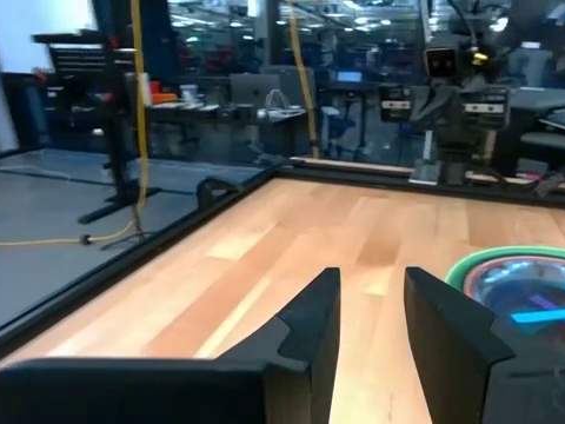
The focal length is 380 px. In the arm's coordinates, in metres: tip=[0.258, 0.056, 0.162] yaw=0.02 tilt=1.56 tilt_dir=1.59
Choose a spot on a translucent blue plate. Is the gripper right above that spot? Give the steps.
Translucent blue plate: pixel (556, 312)
Spot straight below the gripper: below the picture
Offset right in the picture ~ 0.195 m
Offset up in the picture ~ 0.194 m
Picture right, in the arm's axes = (cos(yaw), sin(yaw)) = (cos(0.02), sin(0.02)) = (1.000, 0.020)
Picture up, in the arm's axes = (-sin(yaw), cos(yaw)) = (-0.020, 1.000)
Move = offset right * picture right + offset up * picture up = 0.195 * (1.000, 0.020) + 0.194 * (-0.020, 1.000) = (0.191, 0.198) m
New position = tip + move = (0.258, 0.056) + (0.191, 0.198) = (0.449, 0.254) m
Length of the move = sqrt(0.191**2 + 0.198**2) = 0.275 m
Lined up (within 0.02 m)? 0.275 >= 0.02, so no
